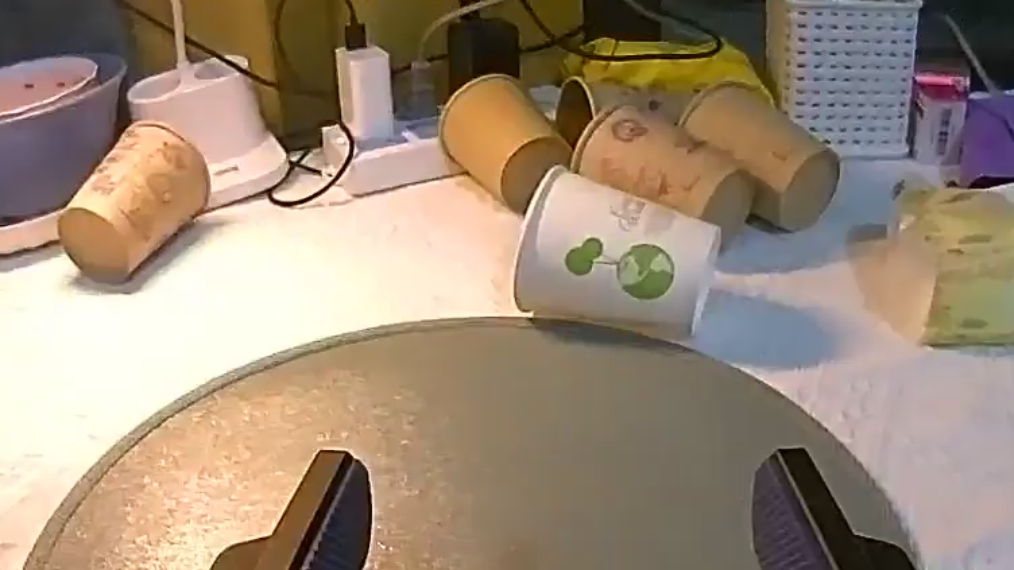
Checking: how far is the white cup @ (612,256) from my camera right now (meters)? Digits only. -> 0.362
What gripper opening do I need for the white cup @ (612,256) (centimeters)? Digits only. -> 5.8
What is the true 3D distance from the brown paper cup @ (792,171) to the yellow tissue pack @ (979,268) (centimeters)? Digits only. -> 12.8
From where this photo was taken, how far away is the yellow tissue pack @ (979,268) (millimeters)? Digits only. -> 343
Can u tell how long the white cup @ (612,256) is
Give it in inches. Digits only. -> 3.4
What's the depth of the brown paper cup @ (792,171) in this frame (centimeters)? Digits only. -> 44.2
